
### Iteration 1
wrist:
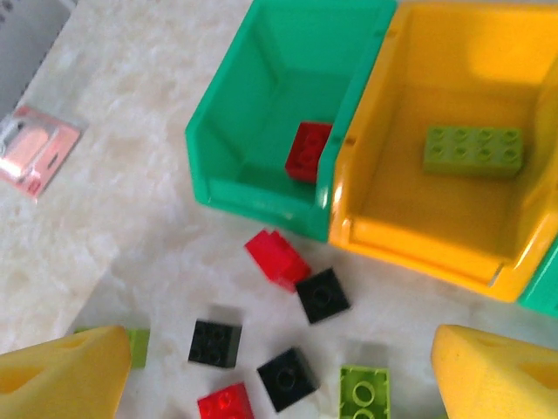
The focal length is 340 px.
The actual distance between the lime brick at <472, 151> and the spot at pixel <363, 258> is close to 0.113 metres.
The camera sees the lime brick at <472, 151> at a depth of 0.249 metres.
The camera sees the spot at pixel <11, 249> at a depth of 0.379 metres.

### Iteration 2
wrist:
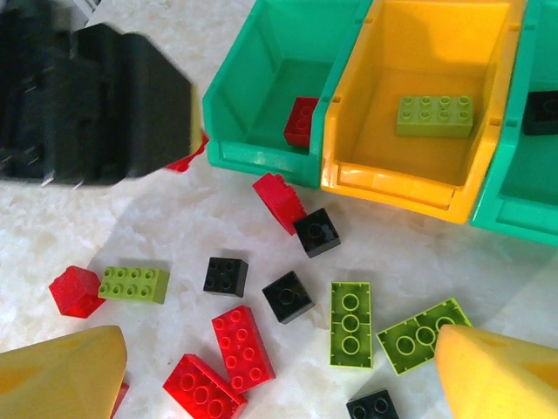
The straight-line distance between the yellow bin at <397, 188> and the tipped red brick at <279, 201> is 0.095 metres.
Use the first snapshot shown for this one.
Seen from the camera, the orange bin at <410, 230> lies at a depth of 0.219 metres.
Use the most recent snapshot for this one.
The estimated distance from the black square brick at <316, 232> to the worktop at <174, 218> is 0.162 metres.
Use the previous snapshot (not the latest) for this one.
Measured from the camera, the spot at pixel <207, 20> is 0.420 metres away.
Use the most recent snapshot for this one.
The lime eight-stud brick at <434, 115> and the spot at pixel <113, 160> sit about 0.279 metres from each other.
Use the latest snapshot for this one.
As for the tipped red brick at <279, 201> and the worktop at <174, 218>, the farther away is the worktop.
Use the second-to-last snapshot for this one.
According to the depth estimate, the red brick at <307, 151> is 0.286 metres from the camera.
